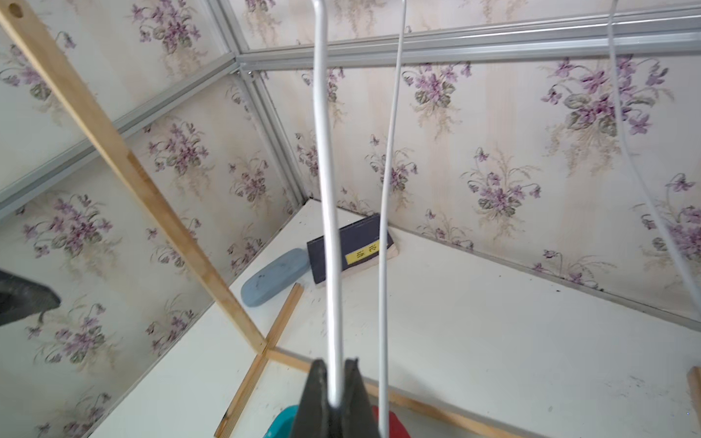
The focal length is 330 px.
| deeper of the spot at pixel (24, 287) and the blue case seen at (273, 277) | the blue case seen at (273, 277) |
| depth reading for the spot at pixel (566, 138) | 18.4 inches |
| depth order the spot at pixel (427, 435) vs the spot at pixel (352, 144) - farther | the spot at pixel (352, 144) |
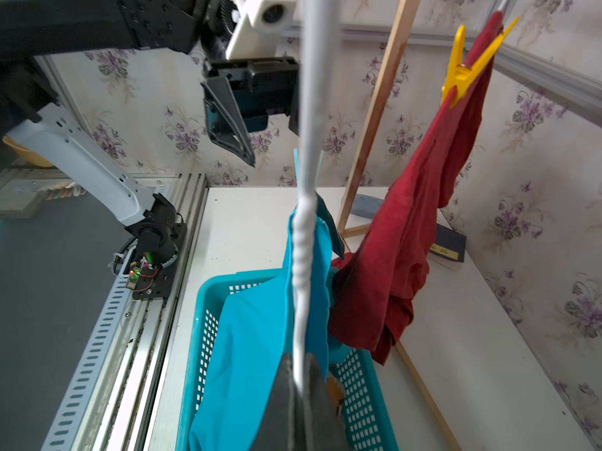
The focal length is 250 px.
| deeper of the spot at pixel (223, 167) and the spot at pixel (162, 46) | the spot at pixel (223, 167) |
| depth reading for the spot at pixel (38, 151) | 14.1 inches |
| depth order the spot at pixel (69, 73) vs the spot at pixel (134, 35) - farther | the spot at pixel (69, 73) |
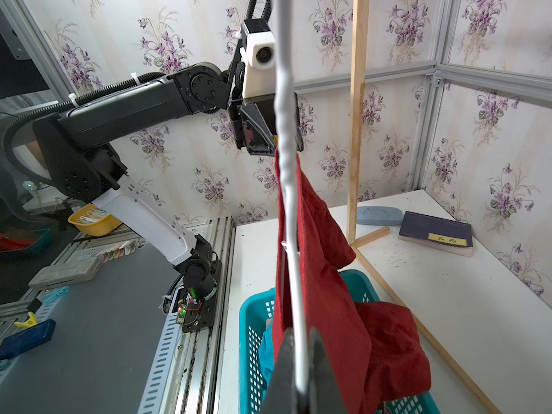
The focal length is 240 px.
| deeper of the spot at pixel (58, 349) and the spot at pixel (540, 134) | the spot at pixel (58, 349) |
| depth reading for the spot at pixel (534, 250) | 19.5 inches |
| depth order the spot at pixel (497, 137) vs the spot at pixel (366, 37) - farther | the spot at pixel (497, 137) |
